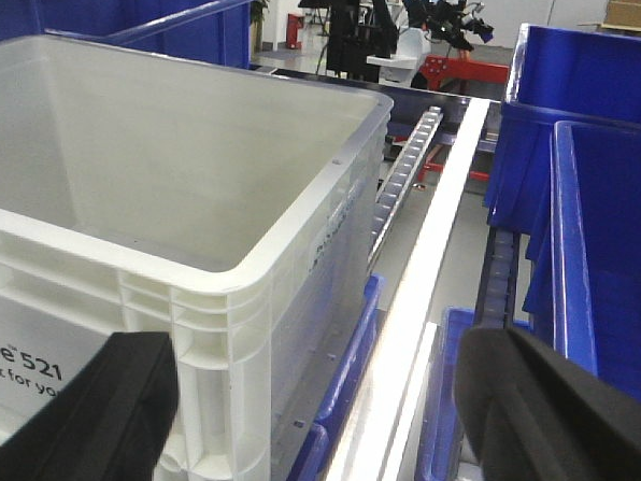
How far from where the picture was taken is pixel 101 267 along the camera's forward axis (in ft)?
0.835

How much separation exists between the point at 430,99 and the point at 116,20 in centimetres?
71.1

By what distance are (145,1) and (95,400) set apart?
1.274 meters

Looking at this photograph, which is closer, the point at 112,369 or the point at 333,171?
the point at 112,369

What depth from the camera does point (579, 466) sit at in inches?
3.01

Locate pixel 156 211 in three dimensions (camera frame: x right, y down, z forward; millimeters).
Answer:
(-184, -33, 595)

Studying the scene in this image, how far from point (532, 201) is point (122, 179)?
52.1 cm

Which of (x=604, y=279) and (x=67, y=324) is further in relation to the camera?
(x=604, y=279)

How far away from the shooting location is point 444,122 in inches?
44.41

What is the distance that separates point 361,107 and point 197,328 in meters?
0.282

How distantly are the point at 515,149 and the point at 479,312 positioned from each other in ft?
0.767

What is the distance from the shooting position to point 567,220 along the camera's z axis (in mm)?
425

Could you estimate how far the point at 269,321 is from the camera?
0.933ft

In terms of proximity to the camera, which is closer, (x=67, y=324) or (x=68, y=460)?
(x=68, y=460)

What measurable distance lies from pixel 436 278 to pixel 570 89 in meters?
0.643

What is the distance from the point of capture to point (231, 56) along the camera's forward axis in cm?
112.7

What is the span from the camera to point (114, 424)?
0.277 ft

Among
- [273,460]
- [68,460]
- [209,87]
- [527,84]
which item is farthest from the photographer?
[527,84]

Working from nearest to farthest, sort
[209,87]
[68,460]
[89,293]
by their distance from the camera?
[68,460], [89,293], [209,87]

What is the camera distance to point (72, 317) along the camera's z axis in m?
0.288

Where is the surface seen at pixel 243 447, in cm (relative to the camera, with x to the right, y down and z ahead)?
(-4.5, 12.1, 31.6)

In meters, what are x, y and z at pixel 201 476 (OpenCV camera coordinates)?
(-0.068, 0.136, 0.312)

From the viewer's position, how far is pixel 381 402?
1.422ft
